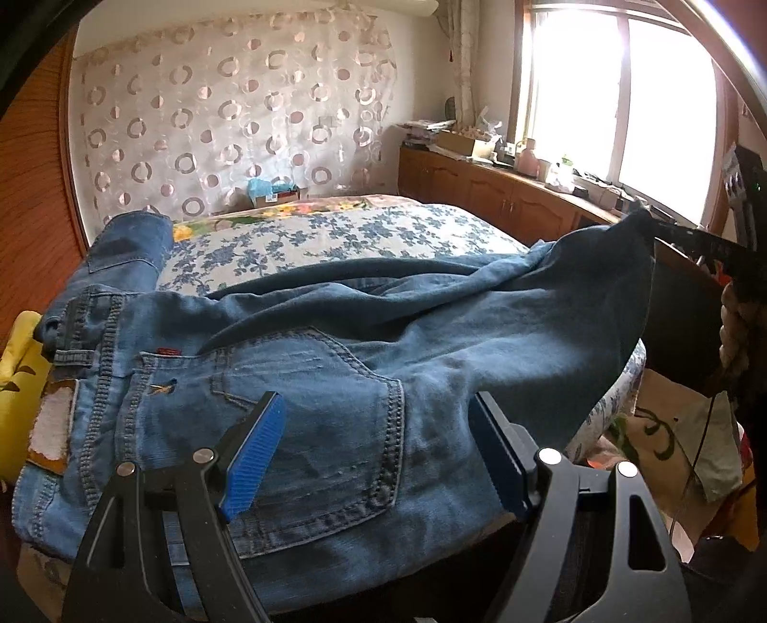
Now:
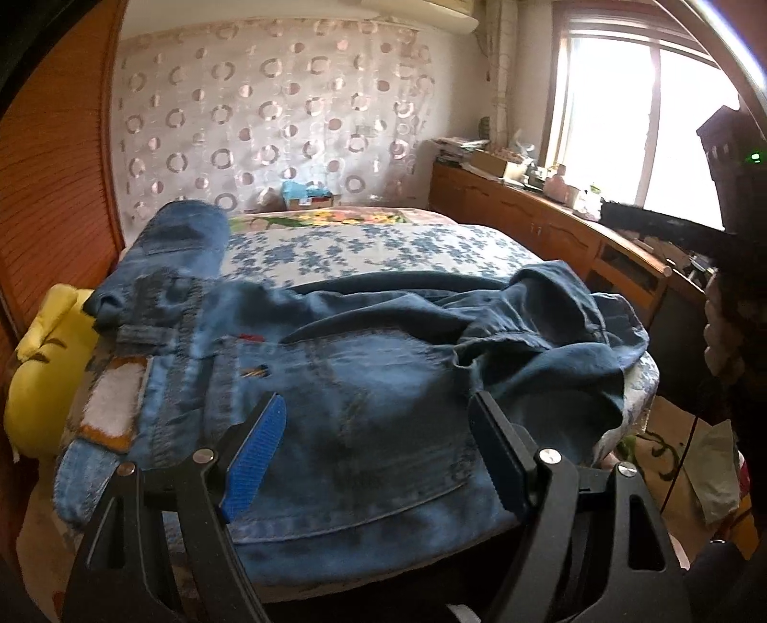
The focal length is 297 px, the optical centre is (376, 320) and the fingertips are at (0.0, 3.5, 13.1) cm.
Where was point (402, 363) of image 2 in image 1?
[312, 368]
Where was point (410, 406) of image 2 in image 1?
[318, 417]
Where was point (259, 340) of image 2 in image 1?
[175, 354]
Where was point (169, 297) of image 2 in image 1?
[93, 317]
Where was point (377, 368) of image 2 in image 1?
[279, 376]
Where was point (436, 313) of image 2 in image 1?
[364, 302]
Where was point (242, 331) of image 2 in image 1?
[158, 345]
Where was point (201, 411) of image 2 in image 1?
[112, 433]
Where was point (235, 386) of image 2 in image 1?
[141, 405]
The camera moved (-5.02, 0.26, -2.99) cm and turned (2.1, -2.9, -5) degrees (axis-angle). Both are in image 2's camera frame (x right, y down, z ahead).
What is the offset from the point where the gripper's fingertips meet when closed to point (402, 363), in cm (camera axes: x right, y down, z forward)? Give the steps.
Match in image 1: (312, 368)
Lens distortion: small
With the camera's turn undone = (312, 368) rotated by (-2.1, 2.9, 5) degrees = (323, 374)
Disparity in x = 323 − 402 = -79 px
Pixels from centre = 323 − 376 = -53 px
Depth = (focal length × move right − pixels from centre × move ahead) / disparity = (297 × (-5.02) − (-53) × (-2.99)) / (-79) = (-1490.94 − 158.47) / (-79) = -1649.41 / (-79) = 20.9 cm
Right of the camera = (x − centre x) × depth / focal length = (402 − 376) × 20.9 / 297 = 1.8 cm
Down from the camera = (y − centre y) × depth / focal length = (363 − 320) × 20.9 / 297 = 3.0 cm
From the fingertips = (right, down, depth) − fingertips = (1.8, 3.0, 20.9) − (0.0, 3.5, 13.1) = (1.8, -0.5, 7.8) cm
Between the fingers? no
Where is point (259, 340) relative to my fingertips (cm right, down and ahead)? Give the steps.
Match in image 1: (175, 354)
Lens distortion: too large to triangulate
Depth by eye ≈ 21.6 cm
Right of the camera ≈ -9.0 cm
Down from the camera ≈ 1.6 cm
From the fingertips = (right, down, depth) − fingertips = (-9.0, 1.6, 21.6) − (0.0, 3.5, 13.1) = (-9.0, -1.9, 8.5) cm
Between the fingers? no
